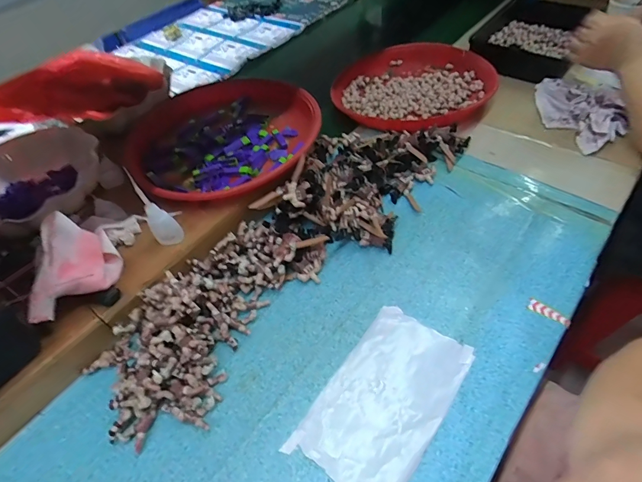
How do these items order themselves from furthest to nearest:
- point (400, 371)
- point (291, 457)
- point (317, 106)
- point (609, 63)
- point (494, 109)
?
point (609, 63)
point (494, 109)
point (317, 106)
point (400, 371)
point (291, 457)

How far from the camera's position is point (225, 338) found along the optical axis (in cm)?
44.1

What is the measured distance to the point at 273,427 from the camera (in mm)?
389

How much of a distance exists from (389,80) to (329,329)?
0.55 metres

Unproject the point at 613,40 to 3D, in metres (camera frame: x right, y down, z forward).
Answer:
(0.542, -0.371, 0.661)

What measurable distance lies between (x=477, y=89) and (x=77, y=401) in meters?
0.82

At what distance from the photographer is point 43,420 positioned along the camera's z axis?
416 millimetres

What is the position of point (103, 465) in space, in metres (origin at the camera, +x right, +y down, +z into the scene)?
(-0.232, 0.240, 0.382)

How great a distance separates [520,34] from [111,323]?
0.96m

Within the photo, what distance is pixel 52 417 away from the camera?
0.42m

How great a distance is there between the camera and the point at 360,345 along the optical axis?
17.22 inches

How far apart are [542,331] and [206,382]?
40.0 centimetres

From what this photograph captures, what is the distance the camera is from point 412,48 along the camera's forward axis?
79.6 cm

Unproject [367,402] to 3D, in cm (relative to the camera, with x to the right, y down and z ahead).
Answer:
(5.2, 18.0, 39.7)

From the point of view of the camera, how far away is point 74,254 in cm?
40.2

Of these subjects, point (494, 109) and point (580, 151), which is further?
point (494, 109)

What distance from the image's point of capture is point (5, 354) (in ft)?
1.21

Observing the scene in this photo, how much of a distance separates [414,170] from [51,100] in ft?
1.96

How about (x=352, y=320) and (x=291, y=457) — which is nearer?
(x=291, y=457)

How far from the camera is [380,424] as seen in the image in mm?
382

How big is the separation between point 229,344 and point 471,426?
287 mm

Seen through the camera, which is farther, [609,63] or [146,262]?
[609,63]

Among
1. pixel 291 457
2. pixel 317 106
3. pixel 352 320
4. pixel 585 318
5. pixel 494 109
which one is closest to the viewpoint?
pixel 291 457
